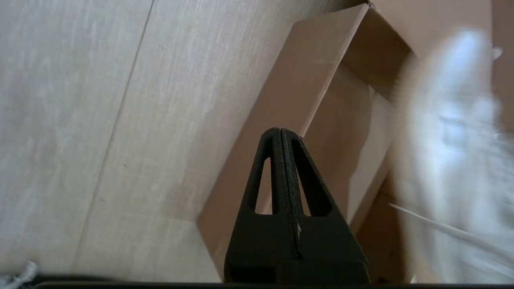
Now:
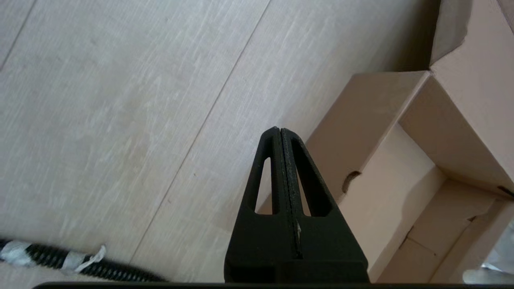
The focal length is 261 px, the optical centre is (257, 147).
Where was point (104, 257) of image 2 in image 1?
[38, 273]
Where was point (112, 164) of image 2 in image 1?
[15, 170]
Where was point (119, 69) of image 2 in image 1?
out of view
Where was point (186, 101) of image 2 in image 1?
[92, 82]
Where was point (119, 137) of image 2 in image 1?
[14, 136]
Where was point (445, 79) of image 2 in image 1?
[389, 12]
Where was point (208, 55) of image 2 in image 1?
[105, 21]
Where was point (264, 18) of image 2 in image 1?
out of view
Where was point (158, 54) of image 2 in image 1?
[36, 27]
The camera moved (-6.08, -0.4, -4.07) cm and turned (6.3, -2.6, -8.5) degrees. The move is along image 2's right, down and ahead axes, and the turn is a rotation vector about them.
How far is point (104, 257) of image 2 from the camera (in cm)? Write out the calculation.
Match in image 1: (38, 273)
Lens distortion: small
Without the rotation = (38, 273) rotated by (-6.3, 2.6, 8.5) degrees = (28, 270)
Parallax in x = 28 - 104 = -76 px
Pixels from centre = 28 - 257 = -229 px
Depth = (focal length * move right - pixels from centre * move ahead) / parallax = (261 * (-6.08) - (-229) * (-4.07)) / (-76) = (-1586.88 - 932.03) / (-76) = -2518.91 / (-76) = 33.1 cm
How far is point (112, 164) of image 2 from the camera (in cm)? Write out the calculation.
Match in image 1: (15, 170)
Lens distortion: small
Without the rotation = (15, 170) rotated by (-6.3, 2.6, 8.5) degrees = (32, 163)
Parallax in x = 32 - 112 = -80 px
Pixels from centre = 32 - 257 = -225 px
Depth = (focal length * move right - pixels from centre * move ahead) / parallax = (261 * (-6.08) - (-225) * (-4.07)) / (-80) = (-1586.88 - 915.75) / (-80) = -2502.63 / (-80) = 31.3 cm
